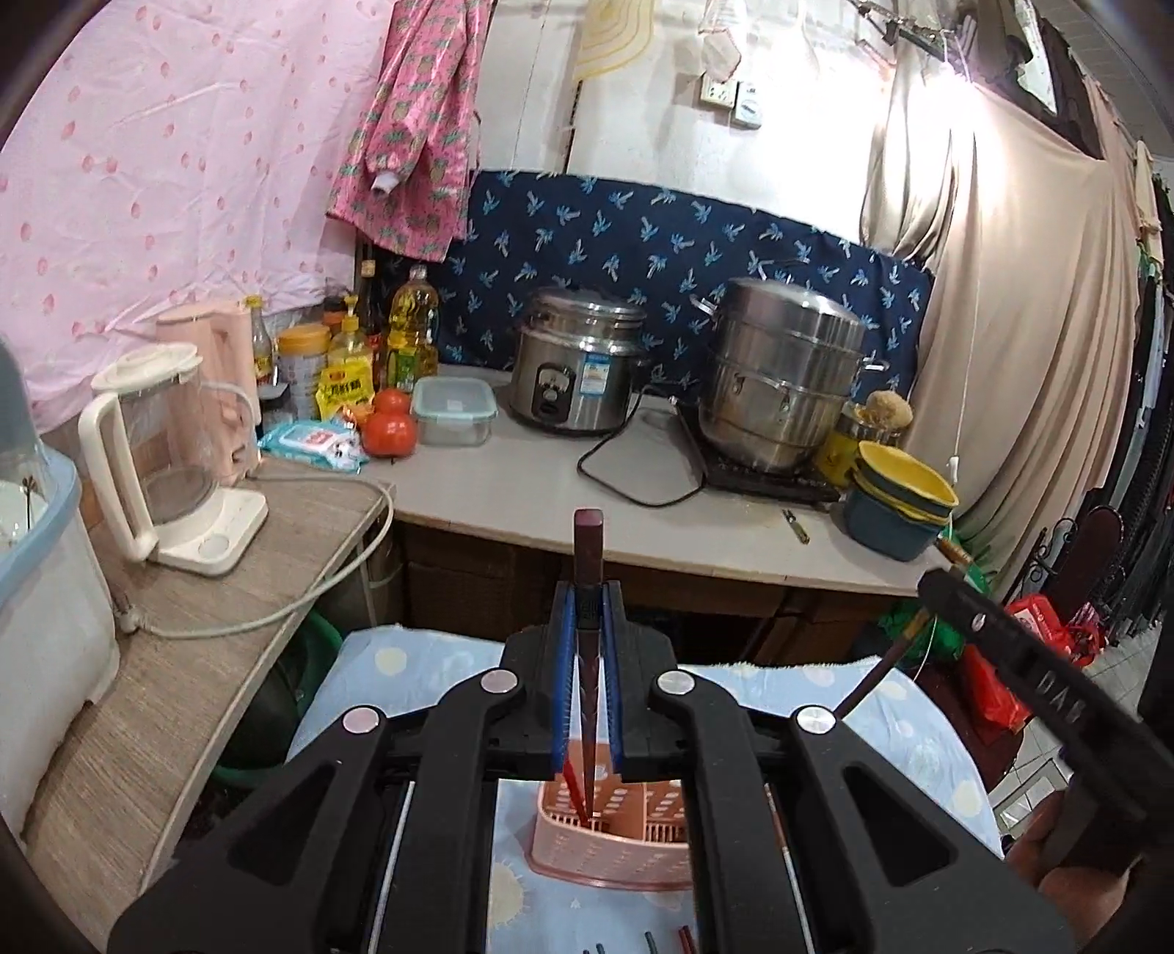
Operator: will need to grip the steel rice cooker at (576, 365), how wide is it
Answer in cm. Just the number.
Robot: 22.3
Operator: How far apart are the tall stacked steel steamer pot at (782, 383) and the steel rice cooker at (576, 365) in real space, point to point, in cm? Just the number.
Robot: 35.7
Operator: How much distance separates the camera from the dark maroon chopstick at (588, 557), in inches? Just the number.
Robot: 4.4
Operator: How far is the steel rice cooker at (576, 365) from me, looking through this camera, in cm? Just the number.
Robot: 78.4
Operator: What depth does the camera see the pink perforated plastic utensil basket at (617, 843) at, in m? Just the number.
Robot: 0.179
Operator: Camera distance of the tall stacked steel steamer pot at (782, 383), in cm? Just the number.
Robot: 68.5
